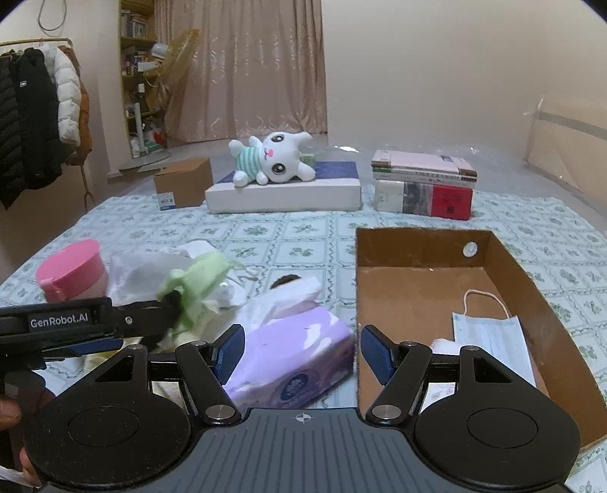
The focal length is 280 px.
Report the depth value at the cardboard box at column 531, row 307. Report lengths in cm. 24.4
Between the purple tissue pack at column 294, row 358 and the cardboard box at column 531, row 307, how far is it (cm)? 27.1
Which is farther from the spot the photo was taken from, the point at column 418, row 335 or the purple tissue pack at column 294, row 358? point at column 418, row 335
How far back from the lens is the face mask at column 493, row 343 (cm)? 25.5
In this image, is the point at column 93, row 172 over 330cm away from the camera? no
what is distance between the point at column 418, row 335 and the point at column 298, row 48
Report lengths in cm. 214.9
Pick the farther one: the point at column 351, row 131 or the point at column 197, row 102. point at column 197, row 102
depth check: the point at column 102, row 60 vs the point at column 460, row 261, which is farther point at column 102, row 60
